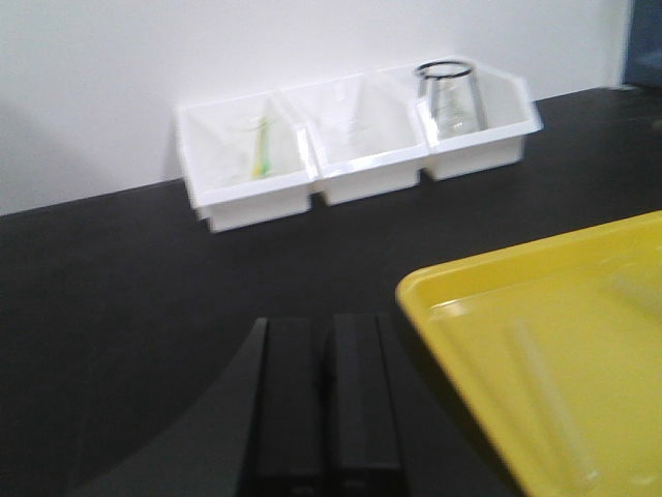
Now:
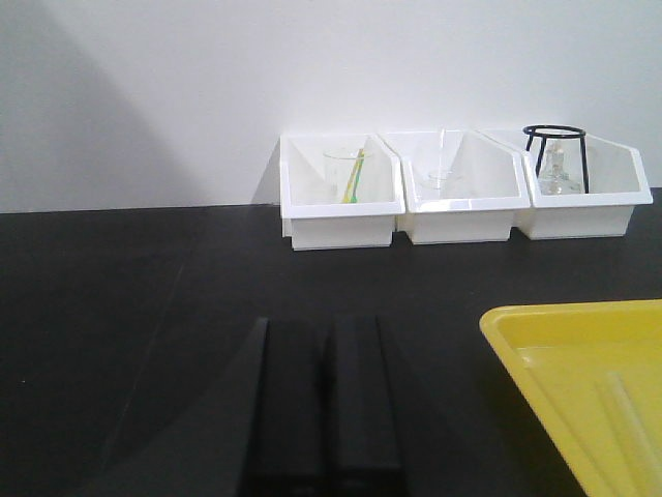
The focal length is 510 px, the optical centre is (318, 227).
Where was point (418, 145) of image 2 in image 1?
[320, 96]
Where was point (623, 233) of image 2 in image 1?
[517, 159]
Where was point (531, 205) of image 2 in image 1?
[430, 152]
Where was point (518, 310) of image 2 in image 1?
[430, 271]
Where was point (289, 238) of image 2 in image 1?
[206, 220]
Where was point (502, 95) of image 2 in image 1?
[393, 34]
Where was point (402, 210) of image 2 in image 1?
[313, 179]
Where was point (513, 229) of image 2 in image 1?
[421, 172]
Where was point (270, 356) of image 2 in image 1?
on the gripper
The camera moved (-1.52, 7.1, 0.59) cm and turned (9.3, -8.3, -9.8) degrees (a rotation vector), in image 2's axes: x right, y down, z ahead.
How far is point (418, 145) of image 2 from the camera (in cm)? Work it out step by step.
In image 1: (320, 96)
Lens distortion: small
With the camera's turn undone = (320, 96) rotated by (-9.3, 8.3, 9.8) degrees = (408, 188)
Disparity in y = 188 - 145 = 43 px
Pixels from centre = 188 - 227 = -39 px
Depth = (focal length * move down - pixels from centre * move ahead) / disparity = (510 * 7.1 - (-39) * 0.59) / 43 = (3621 - (-23.01)) / 43 = 3644.01 / 43 = 84.7 cm
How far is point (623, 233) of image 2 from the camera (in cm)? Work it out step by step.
In image 1: (517, 159)
Lens distortion: small
With the camera's turn undone = (517, 159) rotated by (-9.3, 8.3, 9.8) degrees = (609, 284)
Disparity in y = 284 - 233 = 51 px
Pixels from centre = 284 - 227 = 57 px
Depth = (focal length * move down - pixels from centre * move ahead) / disparity = (510 * 7.1 - 57 * 0.59) / 51 = (3621 - 33.63) / 51 = 3587.37 / 51 = 70.3 cm
